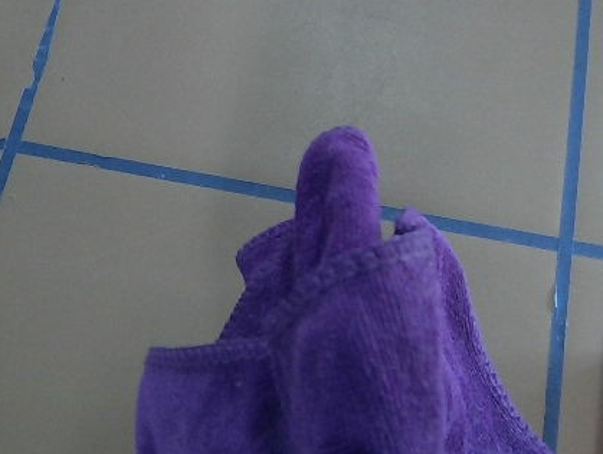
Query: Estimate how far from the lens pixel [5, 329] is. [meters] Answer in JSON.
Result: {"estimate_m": 0.453}
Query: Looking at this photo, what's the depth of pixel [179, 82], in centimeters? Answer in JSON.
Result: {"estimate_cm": 49.5}
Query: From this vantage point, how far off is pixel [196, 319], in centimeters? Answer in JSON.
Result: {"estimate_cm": 45.7}
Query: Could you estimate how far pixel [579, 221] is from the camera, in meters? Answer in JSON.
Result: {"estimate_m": 0.475}
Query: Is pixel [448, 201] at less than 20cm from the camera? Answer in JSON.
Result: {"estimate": false}
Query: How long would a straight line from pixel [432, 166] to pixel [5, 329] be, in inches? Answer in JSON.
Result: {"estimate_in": 12.5}
